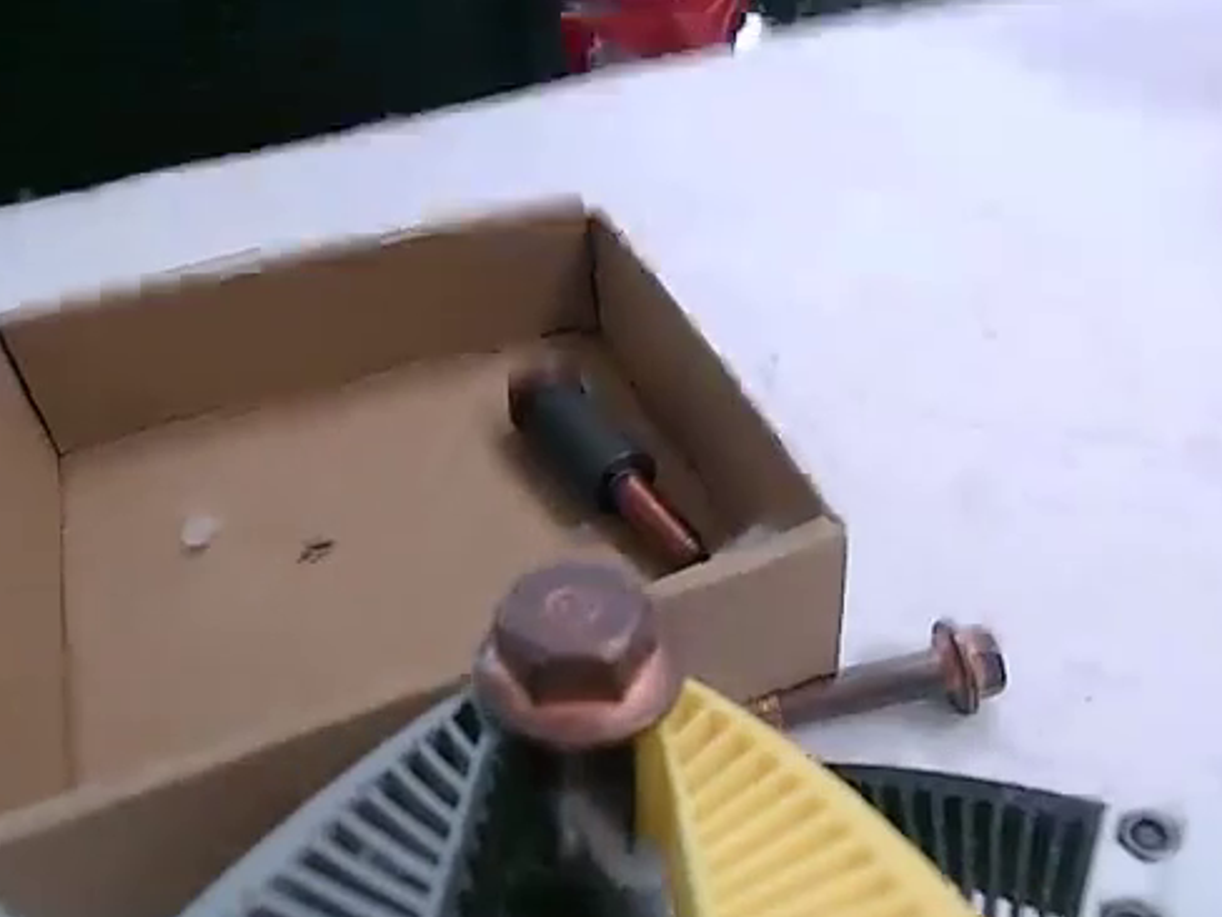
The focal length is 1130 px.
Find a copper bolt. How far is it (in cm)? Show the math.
Position in the image: (574, 672)
Edge pixels: (479, 694), (657, 626)
Apparent size = √((657 - 479)² + (694 - 626)²) = 191 px
Physical size ≈ 1.9 cm
Distance from the camera = focal length · physical size / apparent size = 1130 · 1.9 / 191 = 11.2 cm
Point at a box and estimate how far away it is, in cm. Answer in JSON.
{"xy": [151, 687], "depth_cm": 24.4}
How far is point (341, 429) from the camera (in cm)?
29.7
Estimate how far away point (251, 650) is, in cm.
25.1
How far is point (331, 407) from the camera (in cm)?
30.4
